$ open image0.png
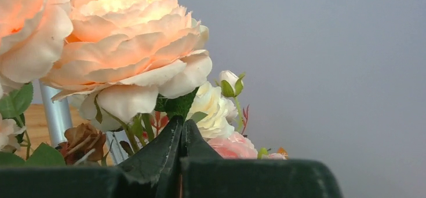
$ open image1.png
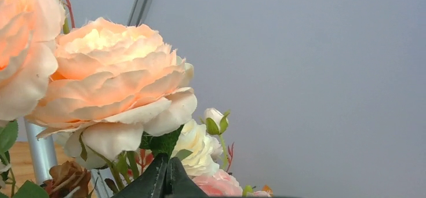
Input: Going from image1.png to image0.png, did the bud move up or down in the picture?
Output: up
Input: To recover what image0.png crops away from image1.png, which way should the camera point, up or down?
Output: up
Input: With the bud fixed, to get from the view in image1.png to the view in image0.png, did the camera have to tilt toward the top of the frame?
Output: no
